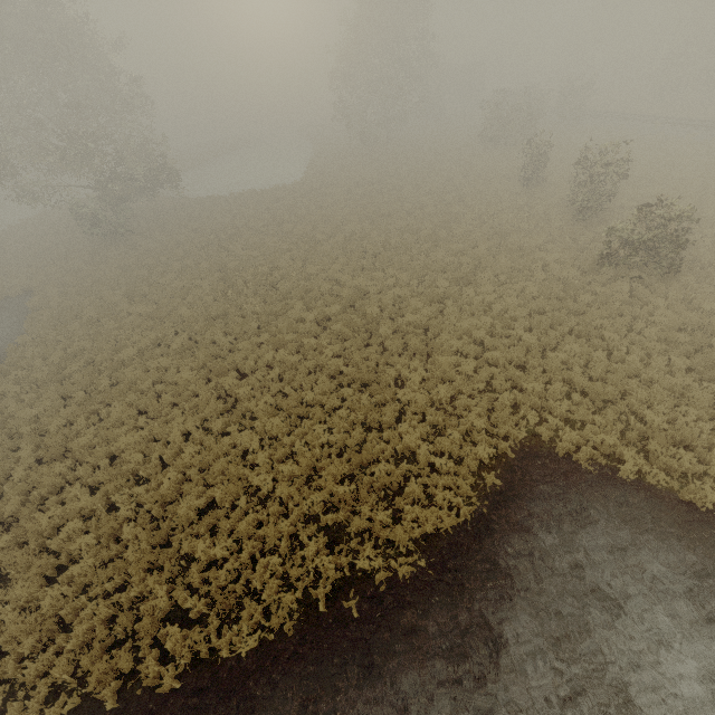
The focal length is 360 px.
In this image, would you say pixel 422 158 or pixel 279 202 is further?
pixel 422 158

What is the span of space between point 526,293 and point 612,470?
327 inches

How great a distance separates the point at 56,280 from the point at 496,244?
29.2m

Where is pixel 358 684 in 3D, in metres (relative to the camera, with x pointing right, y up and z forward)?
(0.01, -6.34, 6.94)

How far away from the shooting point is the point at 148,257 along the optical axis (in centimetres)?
2634

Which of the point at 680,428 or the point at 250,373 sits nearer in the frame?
the point at 680,428

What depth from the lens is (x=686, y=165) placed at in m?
23.9

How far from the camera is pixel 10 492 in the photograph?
36.7 ft

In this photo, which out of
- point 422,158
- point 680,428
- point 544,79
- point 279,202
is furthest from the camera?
point 544,79

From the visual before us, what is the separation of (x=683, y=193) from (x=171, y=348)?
29.1m

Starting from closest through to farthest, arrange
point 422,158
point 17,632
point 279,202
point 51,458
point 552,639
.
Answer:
point 552,639
point 17,632
point 51,458
point 279,202
point 422,158

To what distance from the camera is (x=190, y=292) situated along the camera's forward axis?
20.7 meters

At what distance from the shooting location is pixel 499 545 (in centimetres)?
840

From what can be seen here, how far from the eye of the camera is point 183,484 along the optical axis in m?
11.0

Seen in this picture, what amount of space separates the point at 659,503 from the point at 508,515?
3.53 m

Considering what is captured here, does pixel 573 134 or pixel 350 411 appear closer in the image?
pixel 350 411

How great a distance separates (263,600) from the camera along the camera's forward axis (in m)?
8.24

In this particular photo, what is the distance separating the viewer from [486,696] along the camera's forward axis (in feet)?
21.6
